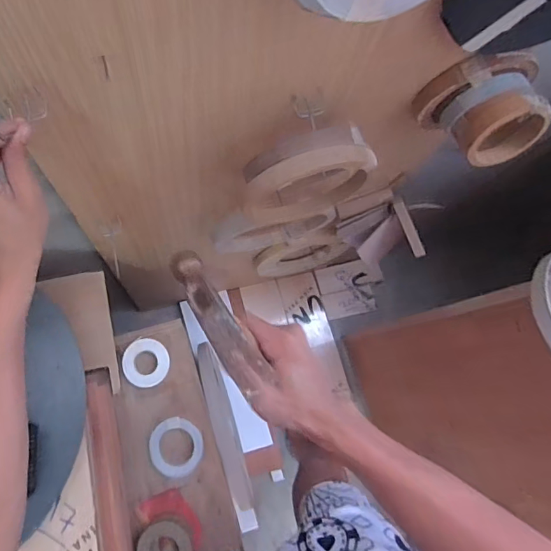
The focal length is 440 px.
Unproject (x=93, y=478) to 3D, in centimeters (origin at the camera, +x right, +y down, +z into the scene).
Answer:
(-29.5, 32.0, 69.6)

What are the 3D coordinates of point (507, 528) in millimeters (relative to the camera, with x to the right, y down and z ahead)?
(174, 196, 415)

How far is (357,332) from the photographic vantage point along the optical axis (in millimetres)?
1554

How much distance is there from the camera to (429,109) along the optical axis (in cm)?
61.4

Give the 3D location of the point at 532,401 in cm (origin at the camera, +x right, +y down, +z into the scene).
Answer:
(36.9, 18.1, 77.6)

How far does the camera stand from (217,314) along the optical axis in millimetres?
353

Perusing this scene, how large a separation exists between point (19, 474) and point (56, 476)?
1.286 ft

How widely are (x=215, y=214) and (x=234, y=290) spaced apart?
26.06 inches

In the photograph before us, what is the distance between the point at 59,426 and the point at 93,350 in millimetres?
155

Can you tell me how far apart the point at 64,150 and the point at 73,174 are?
0.182 feet

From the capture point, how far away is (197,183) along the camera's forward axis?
648 millimetres

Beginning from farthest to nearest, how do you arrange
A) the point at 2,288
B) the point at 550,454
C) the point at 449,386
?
the point at 449,386
the point at 550,454
the point at 2,288

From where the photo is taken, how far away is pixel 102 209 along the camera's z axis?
0.65 m

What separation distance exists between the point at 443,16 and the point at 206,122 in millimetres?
263

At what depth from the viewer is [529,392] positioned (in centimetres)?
77.7

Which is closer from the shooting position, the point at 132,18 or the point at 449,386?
the point at 132,18

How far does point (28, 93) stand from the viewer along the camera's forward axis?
1.198 ft

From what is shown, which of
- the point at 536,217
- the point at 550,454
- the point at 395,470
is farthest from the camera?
the point at 536,217

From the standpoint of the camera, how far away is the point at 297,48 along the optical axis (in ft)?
1.45

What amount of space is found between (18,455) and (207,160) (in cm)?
41.8

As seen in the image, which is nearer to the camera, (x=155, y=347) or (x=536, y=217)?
(x=155, y=347)

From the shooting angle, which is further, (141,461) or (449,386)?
(449,386)

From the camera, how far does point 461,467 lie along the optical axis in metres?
1.01
